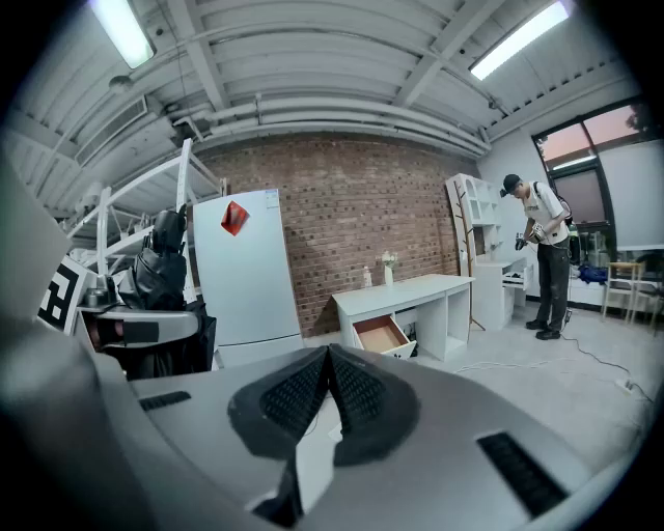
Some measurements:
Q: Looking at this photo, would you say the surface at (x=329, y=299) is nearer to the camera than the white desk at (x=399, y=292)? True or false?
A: False
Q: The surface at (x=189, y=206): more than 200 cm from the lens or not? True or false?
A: False
